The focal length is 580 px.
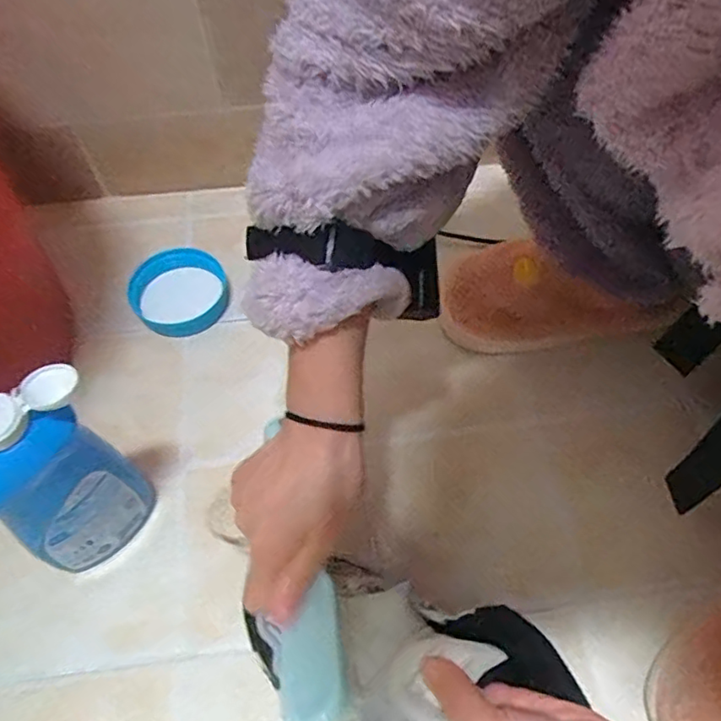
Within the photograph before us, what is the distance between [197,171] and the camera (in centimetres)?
74.0

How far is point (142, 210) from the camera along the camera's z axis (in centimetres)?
67.6

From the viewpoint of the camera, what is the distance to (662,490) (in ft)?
1.60

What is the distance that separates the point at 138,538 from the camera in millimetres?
472

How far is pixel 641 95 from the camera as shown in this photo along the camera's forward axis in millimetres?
210

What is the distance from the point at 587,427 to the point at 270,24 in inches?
20.73

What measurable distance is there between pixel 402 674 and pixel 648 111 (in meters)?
0.28

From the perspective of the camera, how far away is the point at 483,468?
0.52 metres

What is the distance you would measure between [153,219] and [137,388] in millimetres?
223

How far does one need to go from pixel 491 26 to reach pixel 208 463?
400 mm

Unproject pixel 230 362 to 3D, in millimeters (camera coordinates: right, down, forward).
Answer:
(-128, 2, 571)

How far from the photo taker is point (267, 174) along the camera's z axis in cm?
31.2

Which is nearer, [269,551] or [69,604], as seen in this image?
[269,551]

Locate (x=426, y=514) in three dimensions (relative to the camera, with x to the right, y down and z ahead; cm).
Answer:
(5.7, 13.2, 50.0)

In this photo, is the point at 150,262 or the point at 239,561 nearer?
the point at 239,561

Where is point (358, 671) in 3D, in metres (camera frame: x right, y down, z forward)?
(-0.001, 0.165, 0.309)

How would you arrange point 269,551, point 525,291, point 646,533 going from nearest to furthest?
1. point 269,551
2. point 646,533
3. point 525,291

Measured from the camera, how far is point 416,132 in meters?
0.28

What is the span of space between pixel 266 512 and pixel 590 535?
0.30 meters

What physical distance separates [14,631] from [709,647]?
49.3 centimetres

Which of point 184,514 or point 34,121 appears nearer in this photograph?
point 184,514

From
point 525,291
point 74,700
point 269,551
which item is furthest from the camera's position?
point 525,291

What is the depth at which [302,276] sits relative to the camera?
31.6 centimetres
